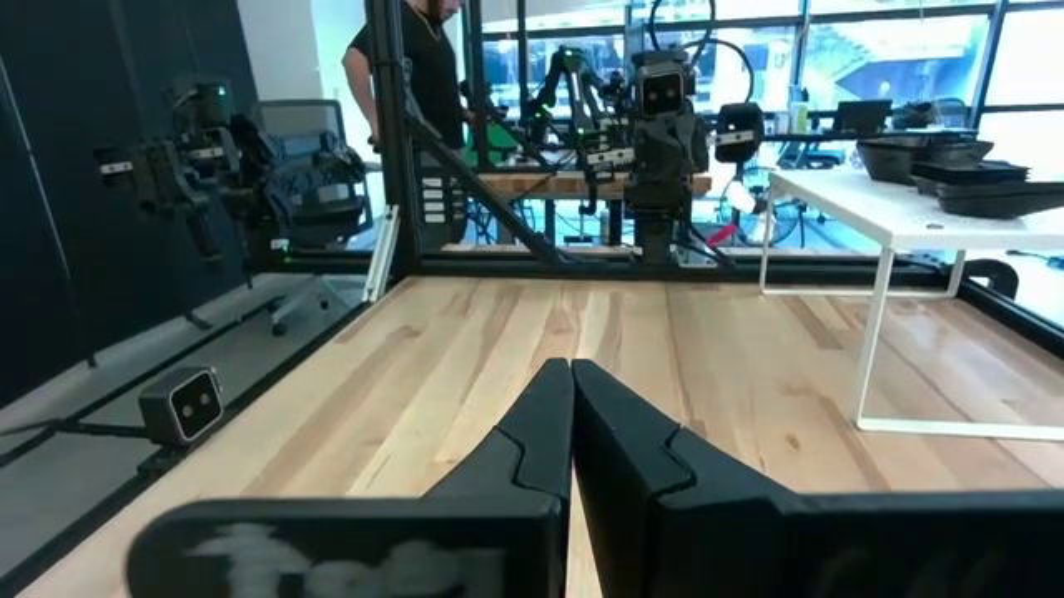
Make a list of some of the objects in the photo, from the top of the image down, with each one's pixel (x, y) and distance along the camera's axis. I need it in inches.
black laptop: [866, 117]; 161.3 in
black plastic tray: [890, 160]; 20.8 in
black plastic tray: [983, 171]; 16.7 in
black plastic tray: [926, 186]; 18.4 in
black plastic tray: [1004, 206]; 14.3 in
black camera: [178, 409]; 15.4 in

